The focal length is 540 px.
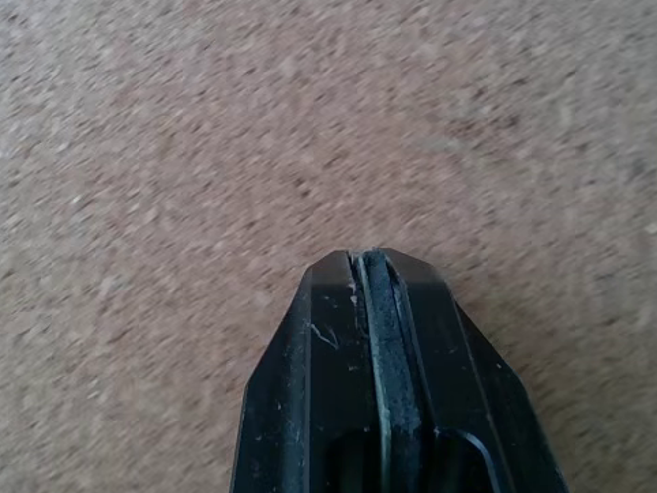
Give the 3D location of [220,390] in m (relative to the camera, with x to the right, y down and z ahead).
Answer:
(-0.021, 0.027, 0.103)

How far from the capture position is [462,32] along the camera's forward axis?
12.1 centimetres

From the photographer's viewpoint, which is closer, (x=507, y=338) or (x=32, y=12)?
(x=507, y=338)

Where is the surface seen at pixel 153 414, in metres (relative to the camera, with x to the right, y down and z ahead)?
(-0.033, 0.032, 0.102)

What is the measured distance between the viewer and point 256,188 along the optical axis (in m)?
0.114

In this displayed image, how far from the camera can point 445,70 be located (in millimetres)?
119

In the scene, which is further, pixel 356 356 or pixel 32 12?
pixel 32 12

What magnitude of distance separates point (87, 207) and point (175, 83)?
0.113 feet

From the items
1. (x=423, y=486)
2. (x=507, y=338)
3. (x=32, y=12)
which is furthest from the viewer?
(x=32, y=12)

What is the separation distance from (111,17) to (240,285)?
7.7 centimetres

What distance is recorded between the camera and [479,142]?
11.4 cm

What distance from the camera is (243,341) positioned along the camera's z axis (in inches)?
4.14

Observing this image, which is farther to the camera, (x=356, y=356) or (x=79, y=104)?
(x=79, y=104)

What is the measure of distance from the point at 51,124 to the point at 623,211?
126mm

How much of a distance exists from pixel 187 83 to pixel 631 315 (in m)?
0.105

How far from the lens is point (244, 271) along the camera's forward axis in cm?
10.9

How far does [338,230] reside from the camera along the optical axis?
0.110m

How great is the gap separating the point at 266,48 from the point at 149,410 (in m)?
0.083

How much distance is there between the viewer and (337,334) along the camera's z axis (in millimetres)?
70

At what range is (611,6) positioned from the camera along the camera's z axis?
0.121 m

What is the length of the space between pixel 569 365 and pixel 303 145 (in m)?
0.068

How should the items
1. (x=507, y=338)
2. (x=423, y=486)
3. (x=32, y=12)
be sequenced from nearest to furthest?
(x=423, y=486) → (x=507, y=338) → (x=32, y=12)

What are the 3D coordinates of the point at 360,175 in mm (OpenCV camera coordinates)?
(7, -15, 113)
